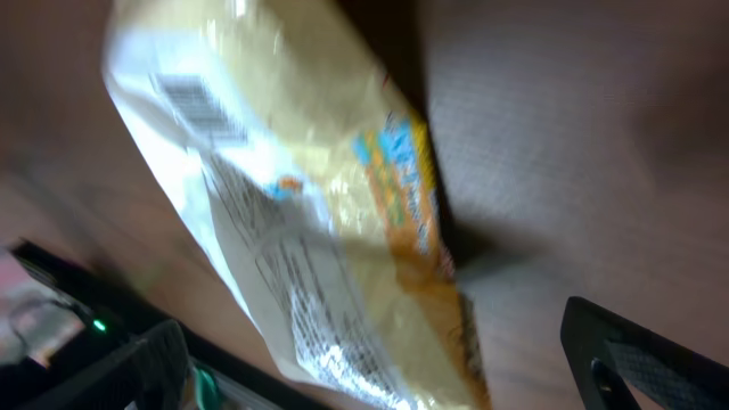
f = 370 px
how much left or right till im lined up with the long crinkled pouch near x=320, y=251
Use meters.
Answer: 0.015 left
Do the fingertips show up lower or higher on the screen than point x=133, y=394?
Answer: higher
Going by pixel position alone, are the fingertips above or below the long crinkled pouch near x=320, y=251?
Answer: below
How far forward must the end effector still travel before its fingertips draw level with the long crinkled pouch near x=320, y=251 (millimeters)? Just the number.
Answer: 41
